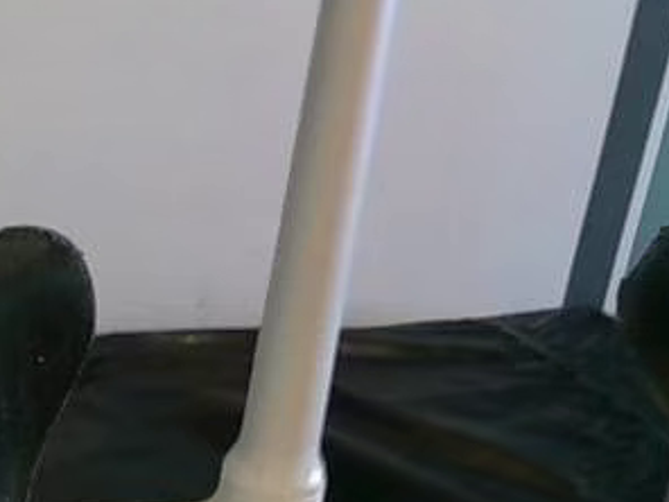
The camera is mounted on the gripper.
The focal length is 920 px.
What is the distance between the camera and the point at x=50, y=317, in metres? about 0.087 m
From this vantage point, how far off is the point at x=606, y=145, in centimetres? about 94.1 cm
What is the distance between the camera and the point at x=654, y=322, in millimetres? about 97 mm
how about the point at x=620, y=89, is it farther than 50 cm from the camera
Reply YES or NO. YES
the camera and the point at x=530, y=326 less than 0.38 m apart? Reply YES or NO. NO
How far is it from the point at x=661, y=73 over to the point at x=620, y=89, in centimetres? about 5.7 cm
